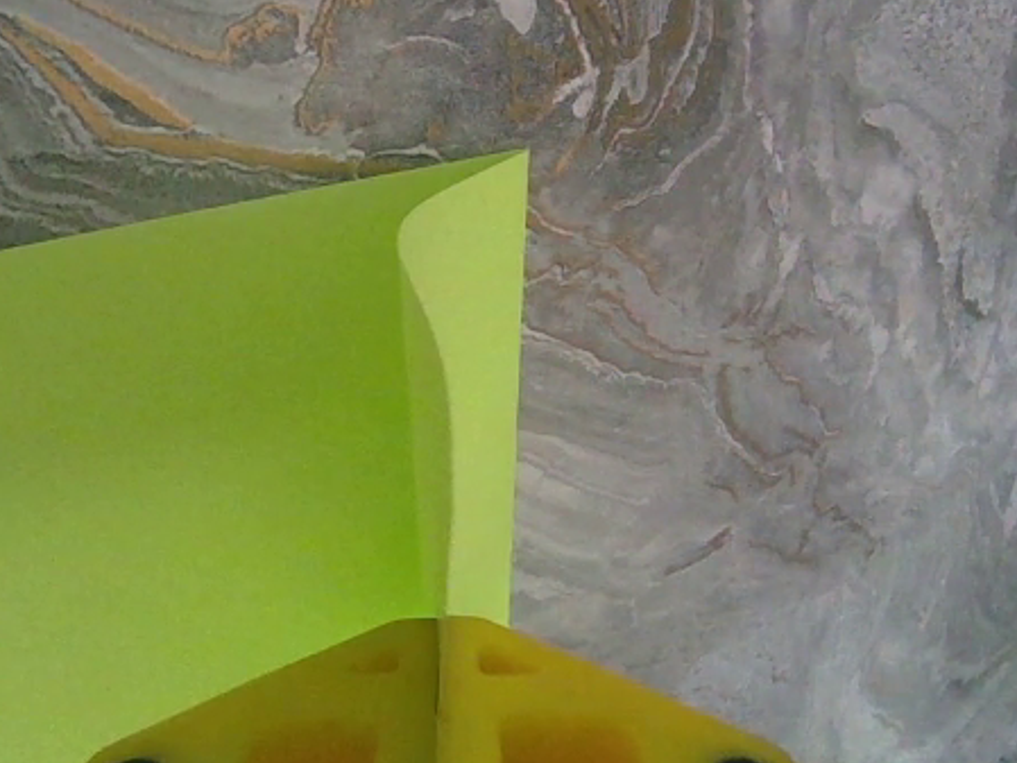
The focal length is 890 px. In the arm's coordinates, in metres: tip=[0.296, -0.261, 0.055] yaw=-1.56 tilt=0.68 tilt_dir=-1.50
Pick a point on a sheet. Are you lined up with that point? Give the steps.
Sheet: at (141, 474)
Spot straight below the gripper: (272, 522)
Error right in the picture ≈ -0.016 m
Error up in the picture ≈ 0.013 m
Picture right, in the arm's axes = (cos(yaw), sin(yaw)) = (cos(-1.56), sin(-1.56)) = (0.011, -1.000)
Picture up, in the arm's axes = (-sin(yaw), cos(yaw)) = (1.000, 0.011)
Move = error right × picture right + error up × picture up = -0.016 × (0.011, -1.000) + 0.013 × (1.000, 0.011) = (0.013, 0.016) m
New position = tip + move = (0.296, -0.261) + (0.013, 0.016) = (0.309, -0.245) m
Distance to move = √(0.013² + 0.016²) = 0.021 m
Lined up (within 0.02 m)? 0.021 ≥ 0.02, so no
